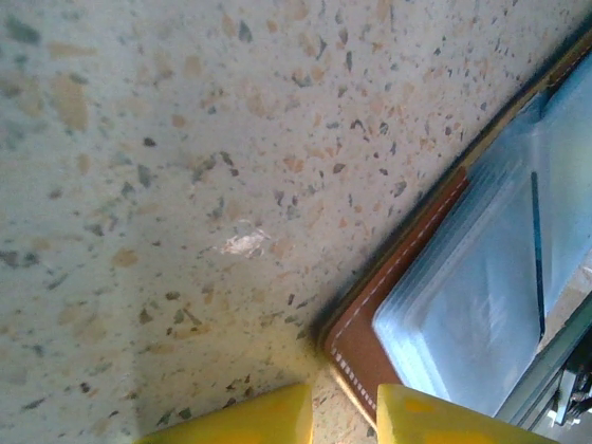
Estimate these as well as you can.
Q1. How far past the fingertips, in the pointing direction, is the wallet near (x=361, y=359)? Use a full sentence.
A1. The remaining forward travel before the fingers are even with the wallet near (x=361, y=359) is 0.005 meters.

